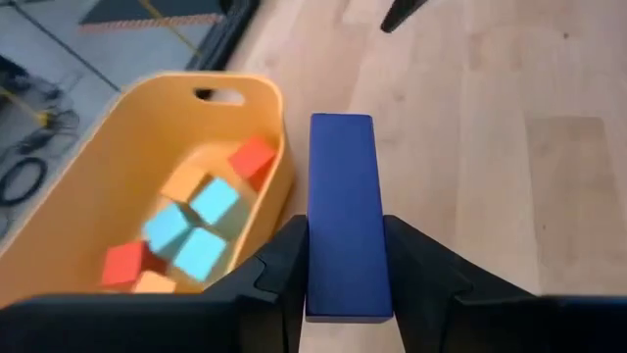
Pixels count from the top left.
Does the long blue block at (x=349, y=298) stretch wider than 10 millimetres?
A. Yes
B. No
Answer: A
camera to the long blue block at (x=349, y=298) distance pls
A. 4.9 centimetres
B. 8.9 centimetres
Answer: B
